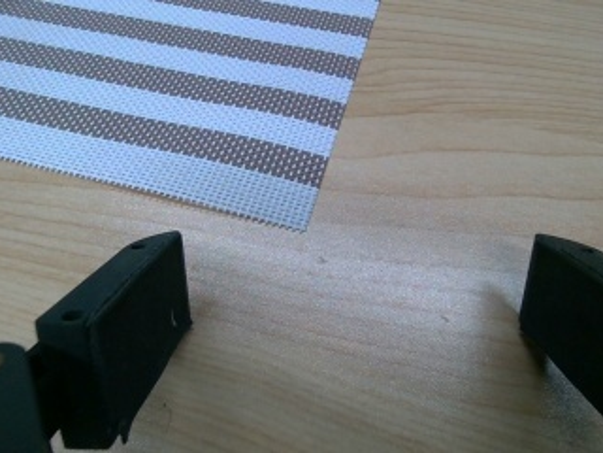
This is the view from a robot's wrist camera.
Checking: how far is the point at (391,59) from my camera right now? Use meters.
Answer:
About 0.14 meters.
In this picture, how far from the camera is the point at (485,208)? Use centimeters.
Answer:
About 11 centimeters.
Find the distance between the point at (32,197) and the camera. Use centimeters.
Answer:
About 12 centimeters.
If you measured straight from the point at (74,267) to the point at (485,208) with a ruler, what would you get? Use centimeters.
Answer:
About 11 centimeters.
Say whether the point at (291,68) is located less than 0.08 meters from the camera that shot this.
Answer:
No.
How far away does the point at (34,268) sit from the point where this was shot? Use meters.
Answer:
About 0.11 meters.
